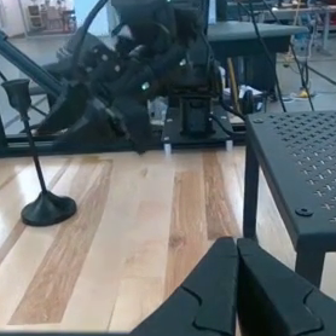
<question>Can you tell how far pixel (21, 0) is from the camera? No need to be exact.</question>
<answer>367 cm</answer>
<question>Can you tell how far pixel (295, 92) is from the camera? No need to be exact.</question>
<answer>350 cm</answer>
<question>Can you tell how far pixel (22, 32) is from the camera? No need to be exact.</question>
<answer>375 cm</answer>
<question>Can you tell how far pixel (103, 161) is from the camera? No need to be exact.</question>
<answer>65 cm</answer>
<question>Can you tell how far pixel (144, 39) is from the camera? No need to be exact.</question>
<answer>50 cm</answer>
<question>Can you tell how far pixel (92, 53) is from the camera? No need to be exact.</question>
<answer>52 cm</answer>
